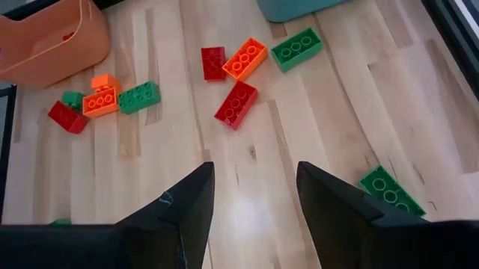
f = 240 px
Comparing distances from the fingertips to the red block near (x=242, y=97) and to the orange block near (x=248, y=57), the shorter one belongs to the red block.
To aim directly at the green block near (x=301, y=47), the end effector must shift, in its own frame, up.
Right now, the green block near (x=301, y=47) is 28 centimetres from the gripper tips.
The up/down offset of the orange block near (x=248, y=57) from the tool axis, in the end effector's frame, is 3 centimetres up.
